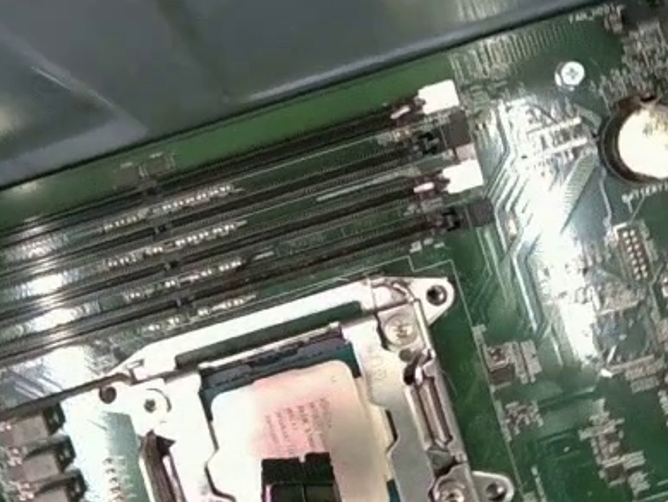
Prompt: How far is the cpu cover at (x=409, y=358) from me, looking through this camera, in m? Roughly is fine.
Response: It's roughly 0.19 m from the lens.

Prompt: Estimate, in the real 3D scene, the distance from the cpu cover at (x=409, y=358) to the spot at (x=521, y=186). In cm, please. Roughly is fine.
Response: Somewhere around 6 cm.

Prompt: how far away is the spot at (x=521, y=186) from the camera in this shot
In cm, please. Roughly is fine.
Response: 19 cm from the camera.

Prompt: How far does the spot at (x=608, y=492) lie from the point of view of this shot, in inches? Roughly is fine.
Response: Roughly 8 in.

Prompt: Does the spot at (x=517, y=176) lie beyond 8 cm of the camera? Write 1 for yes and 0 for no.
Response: 1

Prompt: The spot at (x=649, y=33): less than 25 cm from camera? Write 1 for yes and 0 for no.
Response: 1

